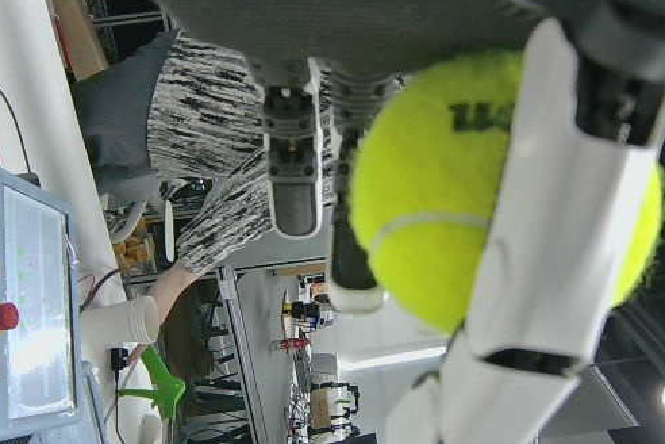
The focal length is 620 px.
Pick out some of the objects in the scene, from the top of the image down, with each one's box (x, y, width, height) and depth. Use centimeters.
white plastic cup: [80, 295, 81, 54]; 100.6 cm
green plastic clamp: [119, 345, 66, 75]; 119.3 cm

